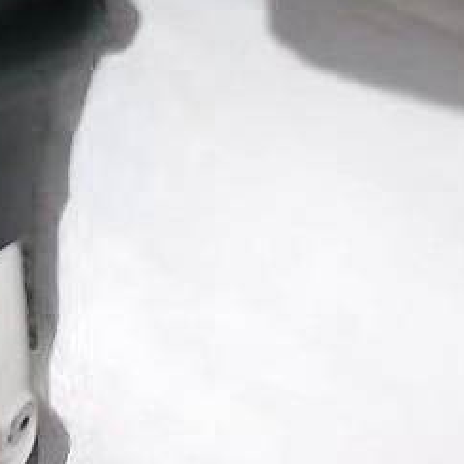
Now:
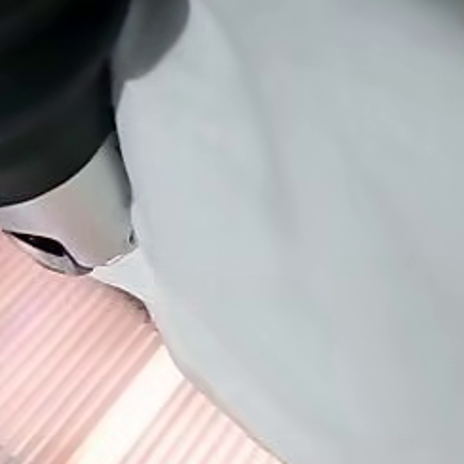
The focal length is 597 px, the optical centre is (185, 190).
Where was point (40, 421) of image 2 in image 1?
out of view
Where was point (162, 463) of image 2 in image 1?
out of view
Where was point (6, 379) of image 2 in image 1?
out of view
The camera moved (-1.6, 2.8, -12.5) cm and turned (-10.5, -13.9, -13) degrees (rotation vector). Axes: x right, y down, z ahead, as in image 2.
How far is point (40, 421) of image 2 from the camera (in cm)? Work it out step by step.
Match in image 1: out of view, so can't triangulate
Estimated depth ≈ 146.4 cm
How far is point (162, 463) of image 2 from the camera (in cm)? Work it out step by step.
Match in image 1: out of view, so can't triangulate
Estimated depth ≈ 141.0 cm
